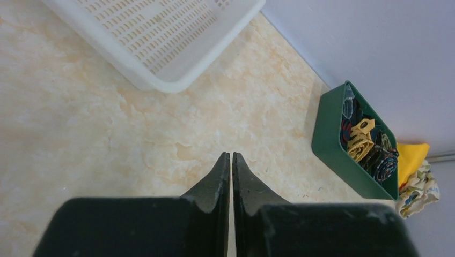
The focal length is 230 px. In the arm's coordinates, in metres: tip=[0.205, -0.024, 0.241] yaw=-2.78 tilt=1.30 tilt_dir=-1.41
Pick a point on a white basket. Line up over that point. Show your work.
White basket: pixel (160, 38)
Where the gripper would land: (134, 189)
Offset right in the image ≈ 0.002 m
Offset up in the image ≈ 0.257 m
Image right, in the arm's axes = (cos(yaw), sin(yaw)) = (cos(-2.78), sin(-2.78)) = (-0.935, -0.354)
Image up, in the arm's axes = (-sin(yaw), cos(yaw)) = (0.354, -0.935)
Move = offset right * image right + offset up * image up = 0.002 * (-0.935, -0.354) + 0.257 * (0.354, -0.935) = (0.089, -0.241) m
Target = tip + move = (0.205, -0.024) + (0.089, -0.241) = (0.294, -0.265) m
Length of the move = sqrt(0.089^2 + (-0.241)^2) = 0.257 m
Already lined up (within 0.02 m)? 0.257 >= 0.02, so no
